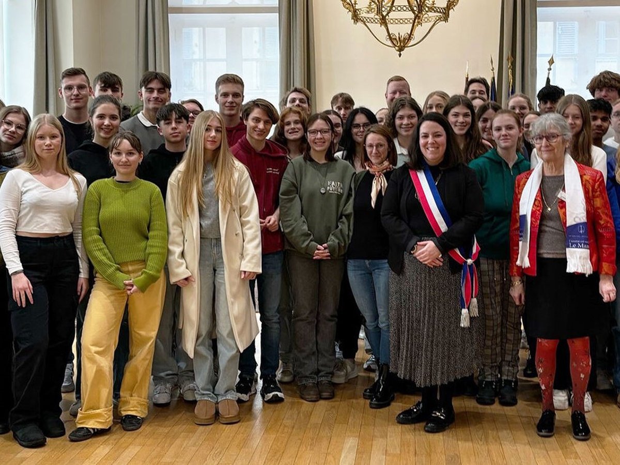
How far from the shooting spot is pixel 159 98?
4215 mm

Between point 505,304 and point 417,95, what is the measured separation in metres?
4.73

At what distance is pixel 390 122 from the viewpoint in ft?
13.4

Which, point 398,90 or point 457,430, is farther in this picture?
point 398,90

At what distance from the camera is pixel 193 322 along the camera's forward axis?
367cm

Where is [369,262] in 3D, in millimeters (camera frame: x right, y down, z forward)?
(308, 153, 3883)

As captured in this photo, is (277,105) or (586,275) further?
(277,105)

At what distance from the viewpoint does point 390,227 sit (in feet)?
11.5

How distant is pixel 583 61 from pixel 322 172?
5398 mm

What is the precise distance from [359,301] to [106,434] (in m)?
1.42

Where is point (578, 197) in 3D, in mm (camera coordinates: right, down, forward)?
(1188, -154, 3326)

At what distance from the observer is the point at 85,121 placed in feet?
13.8

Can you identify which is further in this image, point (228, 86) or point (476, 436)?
point (228, 86)

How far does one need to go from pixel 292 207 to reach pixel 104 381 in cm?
126

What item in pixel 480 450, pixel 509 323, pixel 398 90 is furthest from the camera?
pixel 398 90

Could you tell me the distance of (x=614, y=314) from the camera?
13.3ft

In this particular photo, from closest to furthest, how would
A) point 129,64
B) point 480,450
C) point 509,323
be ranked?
point 480,450, point 509,323, point 129,64

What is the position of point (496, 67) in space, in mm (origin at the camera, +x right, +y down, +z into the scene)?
(2021, -1786, 8133)

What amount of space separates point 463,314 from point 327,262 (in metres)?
0.87

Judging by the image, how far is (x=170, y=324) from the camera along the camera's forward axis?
3879mm

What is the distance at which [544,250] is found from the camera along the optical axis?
3.43 metres

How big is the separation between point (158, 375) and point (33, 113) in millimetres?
4451

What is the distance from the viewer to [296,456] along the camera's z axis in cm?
323
